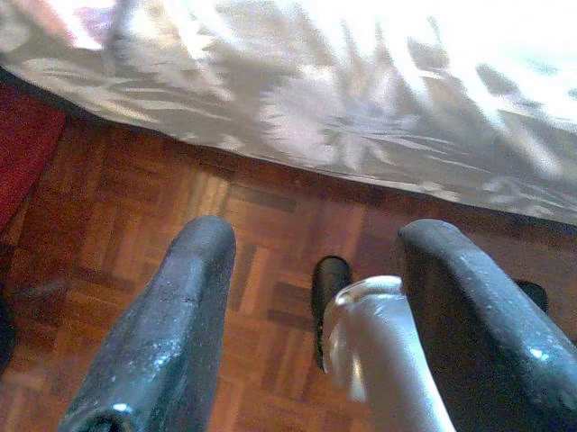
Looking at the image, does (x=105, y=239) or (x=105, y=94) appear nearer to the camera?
(x=105, y=94)

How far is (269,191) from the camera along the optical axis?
690 millimetres

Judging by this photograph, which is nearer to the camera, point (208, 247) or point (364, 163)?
point (208, 247)

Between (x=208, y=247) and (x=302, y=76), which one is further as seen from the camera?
(x=302, y=76)

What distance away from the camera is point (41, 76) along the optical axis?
1.275ft

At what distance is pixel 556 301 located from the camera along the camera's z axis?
0.650m

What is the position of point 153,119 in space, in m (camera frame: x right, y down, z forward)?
(-0.157, -0.113, 0.423)

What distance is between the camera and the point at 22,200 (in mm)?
698

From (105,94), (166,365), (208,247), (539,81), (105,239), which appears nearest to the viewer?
(166,365)

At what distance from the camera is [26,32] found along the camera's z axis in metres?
0.318

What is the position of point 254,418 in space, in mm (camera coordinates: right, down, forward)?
(-64, 388, 691)

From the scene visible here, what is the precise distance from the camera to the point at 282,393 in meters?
0.686

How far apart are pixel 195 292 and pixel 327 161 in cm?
36.7

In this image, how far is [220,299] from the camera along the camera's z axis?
0.083 metres

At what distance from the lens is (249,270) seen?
693 mm

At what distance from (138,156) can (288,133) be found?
45.7 cm

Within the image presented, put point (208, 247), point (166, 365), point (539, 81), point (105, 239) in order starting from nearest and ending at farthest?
1. point (166, 365)
2. point (208, 247)
3. point (539, 81)
4. point (105, 239)

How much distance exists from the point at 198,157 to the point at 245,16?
0.454m

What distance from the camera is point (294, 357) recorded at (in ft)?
2.244

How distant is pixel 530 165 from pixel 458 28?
0.133m

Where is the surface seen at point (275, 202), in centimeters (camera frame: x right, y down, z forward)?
(-2.5, -2.4, 68.9)

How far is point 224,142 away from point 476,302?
412mm

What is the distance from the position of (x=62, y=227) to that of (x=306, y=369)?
0.562m
